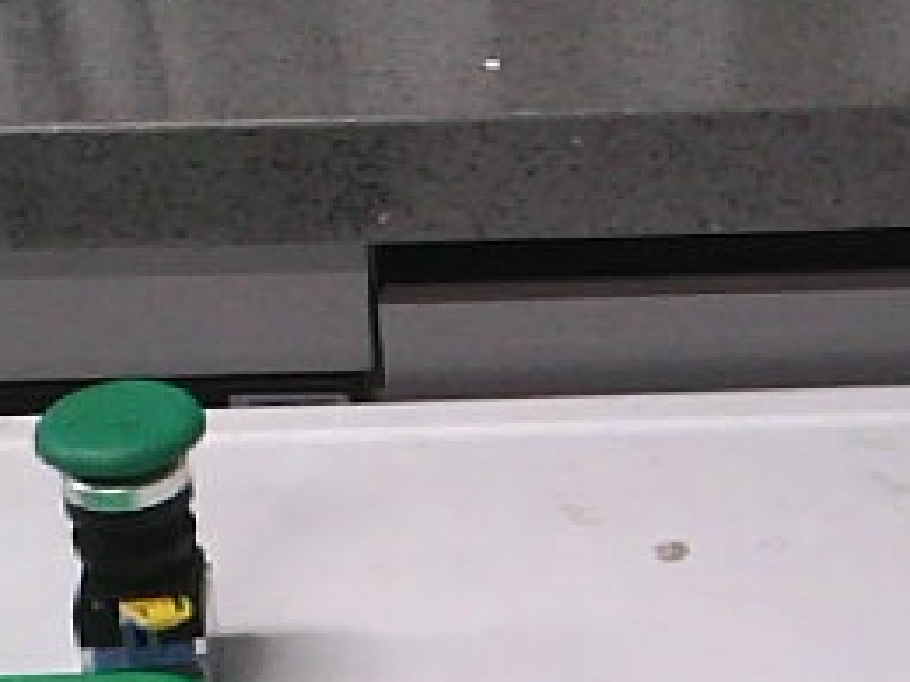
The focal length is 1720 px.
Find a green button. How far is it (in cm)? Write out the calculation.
Pixel: (117, 431)
Edge pixels: (36, 431), (201, 431)
Span in pixels = 201 - 36 = 165 px
True span ≈ 3.7 cm
Distance = focal length · true span / span in pixels = 1720 · 3.7 / 165 = 38.6 cm
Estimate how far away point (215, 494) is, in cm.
51.4
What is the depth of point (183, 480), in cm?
39.5
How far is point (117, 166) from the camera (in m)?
0.515
